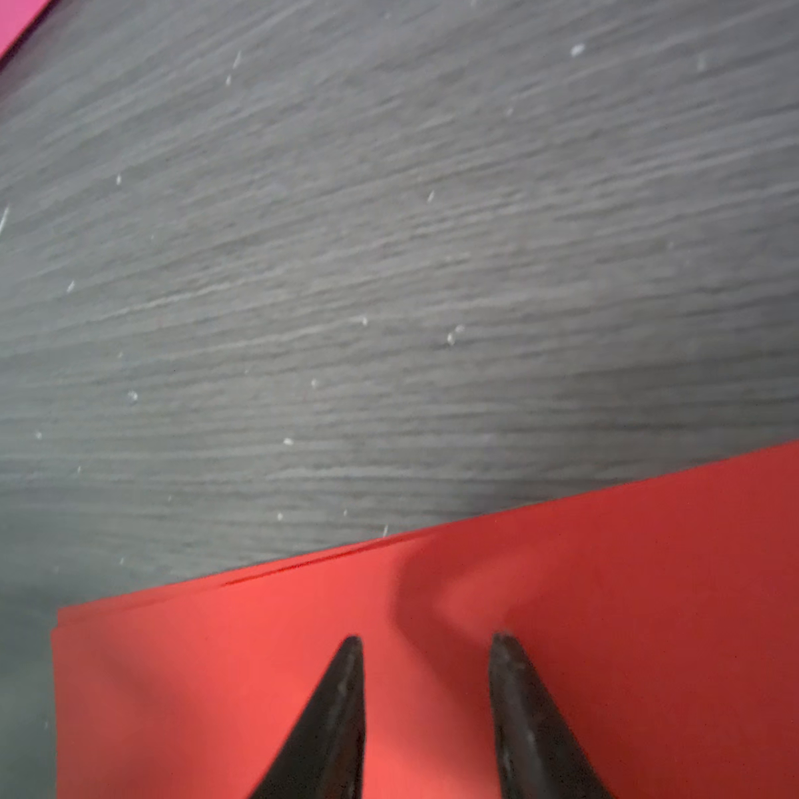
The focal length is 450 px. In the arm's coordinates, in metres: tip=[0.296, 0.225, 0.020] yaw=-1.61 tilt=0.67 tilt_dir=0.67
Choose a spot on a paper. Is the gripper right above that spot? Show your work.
Paper: pixel (757, 587)
Where the gripper would land: (454, 647)
Offset right in the image ≈ 0.057 m
Offset up in the image ≈ 0.021 m
Image right, in the arm's axes = (cos(yaw), sin(yaw)) = (cos(-1.61), sin(-1.61)) = (-0.039, -0.999)
Image up, in the arm's axes = (-sin(yaw), cos(yaw)) = (0.999, -0.039)
Move = offset right * image right + offset up * image up = 0.057 * (-0.039, -0.999) + 0.021 * (0.999, -0.039) = (0.019, -0.058) m
New position = tip + move = (0.296, 0.225) + (0.019, -0.058) = (0.315, 0.167) m
Length of the move = sqrt(0.019^2 + (-0.058)^2) = 0.061 m
Lined up (within 0.02 m)? 0.061 >= 0.02, so no
